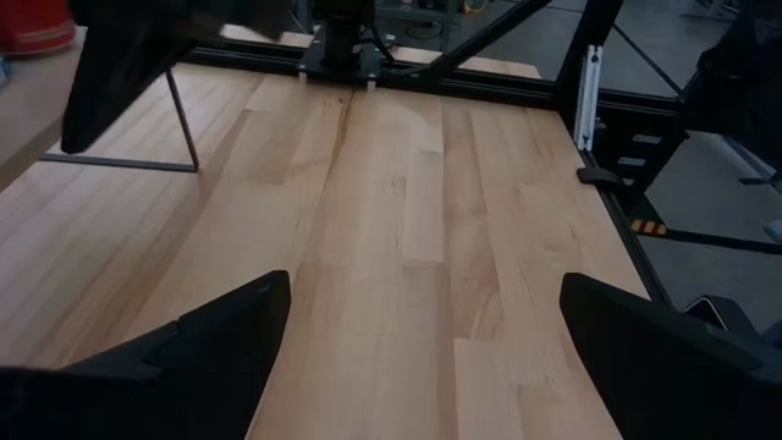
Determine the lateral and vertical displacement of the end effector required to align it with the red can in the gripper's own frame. Adjust 25.8 centimeters left and 9.3 centimeters up.
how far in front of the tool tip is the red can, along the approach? About 20.5 centimeters.
